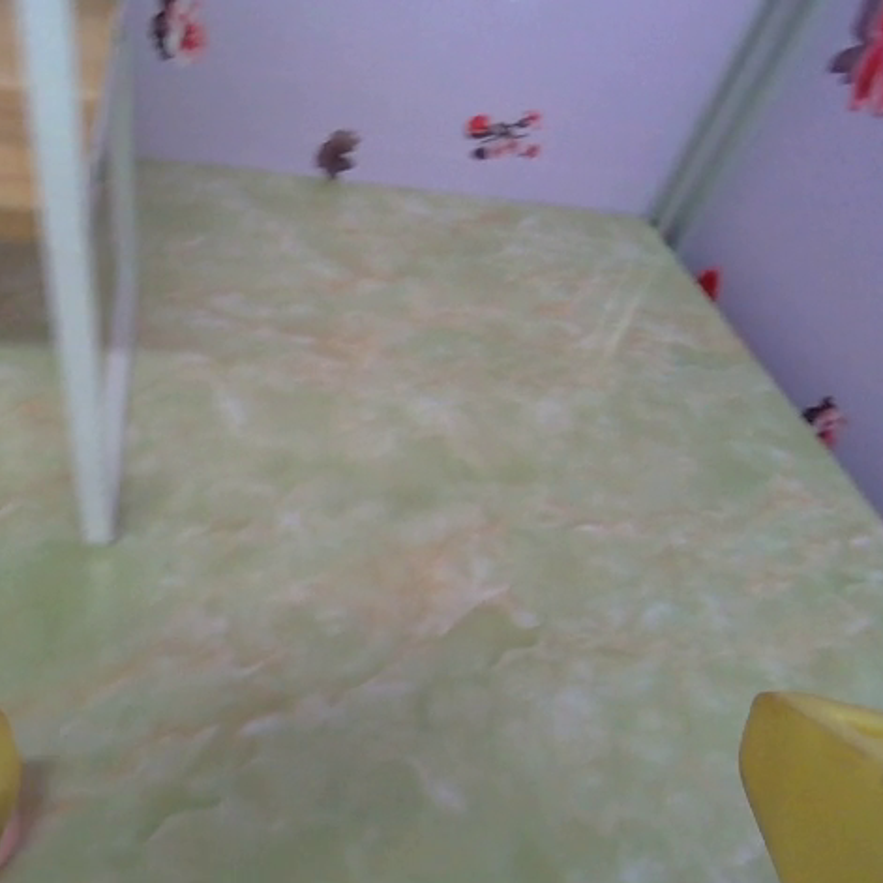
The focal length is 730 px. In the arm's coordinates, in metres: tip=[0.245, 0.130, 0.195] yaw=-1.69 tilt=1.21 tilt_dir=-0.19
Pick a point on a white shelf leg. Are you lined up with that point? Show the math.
White shelf leg: pixel (74, 304)
Spot straight below the gripper: below the image
Offset right in the image: about -0.083 m
Offset up in the image: about 0.154 m
Image right, in the arm's axes = (cos(yaw), sin(yaw)) = (cos(-1.69), sin(-1.69)) = (-0.119, -0.993)
Image up, in the arm's axes = (-sin(yaw), cos(yaw)) = (0.993, -0.119)
Move = offset right * image right + offset up * image up = -0.083 * (-0.119, -0.993) + 0.154 * (0.993, -0.119) = (0.163, 0.064) m
Target = tip + move = (0.245, 0.130) + (0.163, 0.064) = (0.408, 0.194) m
Distance to move = sqrt(0.163^2 + 0.064^2) = 0.175 m
Lined up (within 0.02 m)? 0.175 >= 0.02, so no
